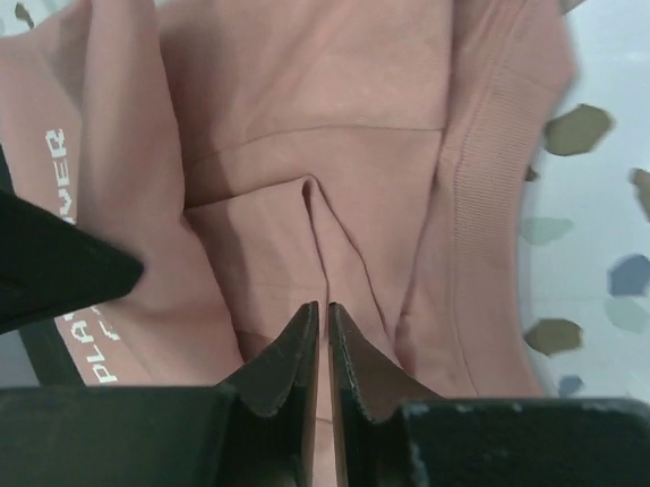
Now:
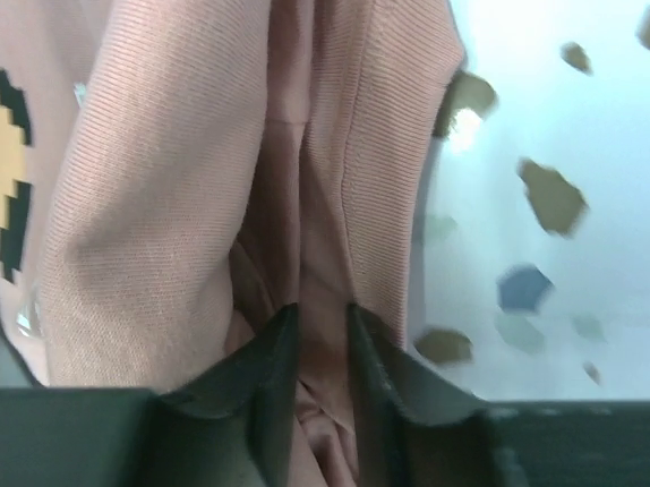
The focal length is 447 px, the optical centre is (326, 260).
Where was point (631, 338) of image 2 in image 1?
out of view
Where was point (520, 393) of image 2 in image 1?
[627, 373]
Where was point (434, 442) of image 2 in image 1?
on the gripper
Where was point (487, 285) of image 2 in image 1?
[598, 275]
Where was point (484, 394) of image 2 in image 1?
[591, 378]
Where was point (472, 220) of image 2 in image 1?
[587, 220]
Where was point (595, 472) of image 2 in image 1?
on the gripper
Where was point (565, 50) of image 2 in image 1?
out of view
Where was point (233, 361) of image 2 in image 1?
on the gripper
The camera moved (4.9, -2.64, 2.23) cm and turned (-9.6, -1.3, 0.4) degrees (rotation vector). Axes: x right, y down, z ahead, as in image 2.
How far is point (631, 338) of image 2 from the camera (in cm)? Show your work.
Same point in image 1: out of view, so can't triangulate
Depth by eye ≈ 10.4 cm
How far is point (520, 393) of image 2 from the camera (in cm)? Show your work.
Same point in image 1: (627, 373)
Lens distortion: small
With the camera's turn undone = (627, 373) rotated by (9.6, 1.3, -0.4) degrees = (634, 295)
Parallax in x = 634 − 520 = 114 px
Pixels from centre = 634 − 326 = 308 px
Depth = (focal length × move right − pixels from centre × move ahead) ÷ parallax = (447 × 4.9 − 308 × 2.23) ÷ 114 = (2190.3 − 686.84) ÷ 114 = 1503.46 ÷ 114 = 13.2 cm
